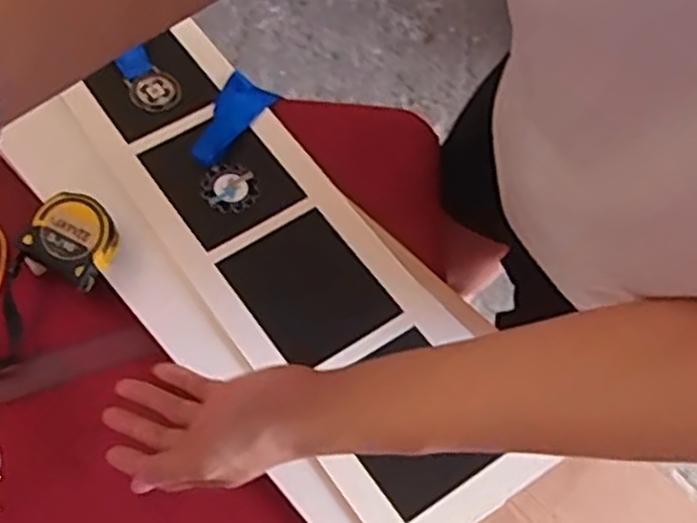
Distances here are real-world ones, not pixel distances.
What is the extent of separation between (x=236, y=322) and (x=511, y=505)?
0.792 ft

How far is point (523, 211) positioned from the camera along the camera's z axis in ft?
1.686

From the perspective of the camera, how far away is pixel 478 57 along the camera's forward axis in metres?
1.688

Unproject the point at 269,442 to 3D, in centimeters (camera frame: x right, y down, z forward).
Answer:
(-4.7, 10.4, 42.7)

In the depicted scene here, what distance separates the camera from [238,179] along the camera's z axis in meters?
0.647

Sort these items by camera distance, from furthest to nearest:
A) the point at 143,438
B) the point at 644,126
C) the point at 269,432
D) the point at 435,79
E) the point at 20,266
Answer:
the point at 435,79 > the point at 20,266 > the point at 143,438 > the point at 269,432 > the point at 644,126

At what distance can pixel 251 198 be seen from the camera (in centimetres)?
63.9

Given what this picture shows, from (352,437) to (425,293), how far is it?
216mm

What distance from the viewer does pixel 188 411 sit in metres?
0.507

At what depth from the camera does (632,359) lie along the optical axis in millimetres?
364

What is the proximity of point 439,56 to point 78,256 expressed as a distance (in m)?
1.350

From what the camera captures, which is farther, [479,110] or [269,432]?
[479,110]

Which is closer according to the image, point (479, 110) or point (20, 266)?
point (20, 266)

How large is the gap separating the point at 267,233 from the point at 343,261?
0.068 m

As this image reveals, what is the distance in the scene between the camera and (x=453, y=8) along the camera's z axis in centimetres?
182.0

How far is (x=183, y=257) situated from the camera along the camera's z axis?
60.7cm

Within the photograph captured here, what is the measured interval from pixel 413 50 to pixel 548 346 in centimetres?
147.2

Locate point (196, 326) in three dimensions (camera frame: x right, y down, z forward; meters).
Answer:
(-0.130, 0.055, 0.622)

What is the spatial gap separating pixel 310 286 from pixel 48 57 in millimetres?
337

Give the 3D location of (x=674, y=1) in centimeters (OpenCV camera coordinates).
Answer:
(11.0, -8.9, 29.5)

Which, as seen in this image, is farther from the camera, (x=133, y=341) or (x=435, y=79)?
(x=435, y=79)

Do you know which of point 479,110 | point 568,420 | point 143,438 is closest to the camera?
point 568,420

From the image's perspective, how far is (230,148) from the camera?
66.1 cm
